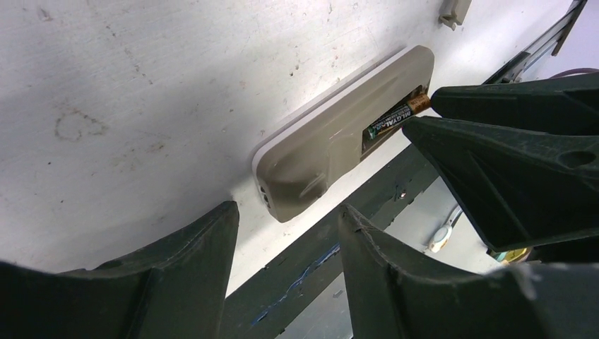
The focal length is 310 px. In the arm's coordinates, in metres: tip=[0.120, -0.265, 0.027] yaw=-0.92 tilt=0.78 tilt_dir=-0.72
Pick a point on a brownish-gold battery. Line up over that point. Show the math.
Brownish-gold battery: at (406, 109)
Where the gripper would land: (285, 206)
Gap right in the picture ≈ 0.089 m
Gap up in the picture ≈ 0.021 m
Picture right, in the arm's axes = (cos(yaw), sin(yaw)) = (cos(-0.92), sin(-0.92)) = (0.606, -0.796)
Picture up, in the arm's axes = (-sin(yaw), cos(yaw)) = (0.796, 0.606)
Move = gap right × picture right + gap up × picture up = 0.089 × (0.606, -0.796) + 0.021 × (0.796, 0.606) = (0.071, -0.058) m
New position = tip + move = (0.120, -0.265) + (0.071, -0.058) = (0.191, -0.323) m
Distance to move = √(0.071² + (-0.058)²) = 0.092 m
Lined up already (within 0.02 m)? 0.092 ≥ 0.02, so no
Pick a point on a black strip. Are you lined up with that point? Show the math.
Black strip: at (273, 296)
Where the gripper would land: (285, 206)
Gap right in the picture ≈ 0.000 m
Gap up in the picture ≈ -0.126 m
Picture right, in the arm's axes = (cos(yaw), sin(yaw)) = (cos(-0.92), sin(-0.92)) = (0.606, -0.796)
Picture up, in the arm's axes = (-sin(yaw), cos(yaw)) = (0.796, 0.606)
Move = gap right × picture right + gap up × picture up = 0.000 × (0.606, -0.796) + (-0.126) × (0.796, 0.606) = (-0.100, -0.076) m
New position = tip + move = (0.120, -0.265) + (-0.100, -0.076) = (0.020, -0.341) m
Distance to move = √((-0.100)² + (-0.076)²) = 0.126 m
Lined up (within 0.02 m)? 0.126 ≥ 0.02, so no
